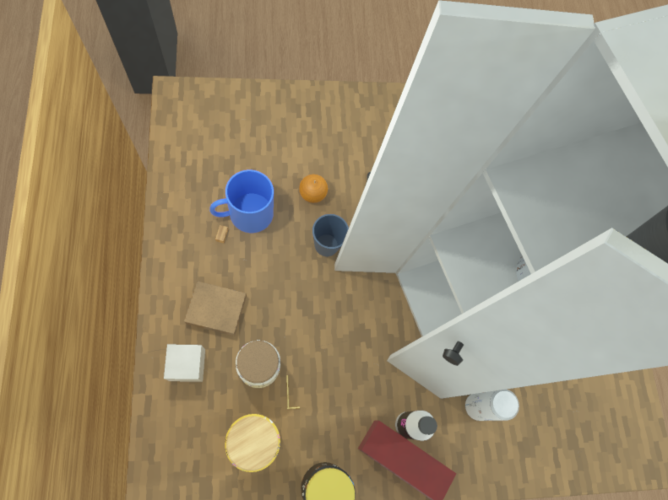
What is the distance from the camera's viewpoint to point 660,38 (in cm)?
42.6

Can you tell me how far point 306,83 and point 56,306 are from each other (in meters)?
0.718

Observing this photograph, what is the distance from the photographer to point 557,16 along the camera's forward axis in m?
0.421

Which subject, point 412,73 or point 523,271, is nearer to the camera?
point 412,73

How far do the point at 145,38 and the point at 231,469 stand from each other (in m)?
1.460

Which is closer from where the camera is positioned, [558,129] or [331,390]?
[558,129]

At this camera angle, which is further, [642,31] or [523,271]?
[523,271]

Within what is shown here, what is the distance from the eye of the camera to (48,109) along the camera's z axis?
3.036ft

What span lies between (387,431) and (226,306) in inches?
15.10

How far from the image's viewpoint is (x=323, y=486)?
0.870 m

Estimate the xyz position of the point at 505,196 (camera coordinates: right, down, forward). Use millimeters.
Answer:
(209, -66, 640)

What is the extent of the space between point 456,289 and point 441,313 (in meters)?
0.247

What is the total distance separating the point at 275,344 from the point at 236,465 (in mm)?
261

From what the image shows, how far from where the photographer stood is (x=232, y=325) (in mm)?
1017

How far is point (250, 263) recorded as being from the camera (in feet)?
3.566

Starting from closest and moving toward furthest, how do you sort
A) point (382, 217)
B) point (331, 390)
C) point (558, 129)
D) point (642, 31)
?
point (642, 31), point (558, 129), point (382, 217), point (331, 390)

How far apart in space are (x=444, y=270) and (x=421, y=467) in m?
0.372

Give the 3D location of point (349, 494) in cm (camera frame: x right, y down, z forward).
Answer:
(2.5, 40.4, 87.0)

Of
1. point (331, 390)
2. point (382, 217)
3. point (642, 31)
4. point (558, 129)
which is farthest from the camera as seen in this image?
point (331, 390)

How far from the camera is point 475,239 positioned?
0.884 m

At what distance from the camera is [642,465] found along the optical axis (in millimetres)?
1047

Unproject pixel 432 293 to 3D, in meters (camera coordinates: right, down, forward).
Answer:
(0.207, 0.090, 1.100)

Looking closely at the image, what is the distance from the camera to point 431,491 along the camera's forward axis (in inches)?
37.05
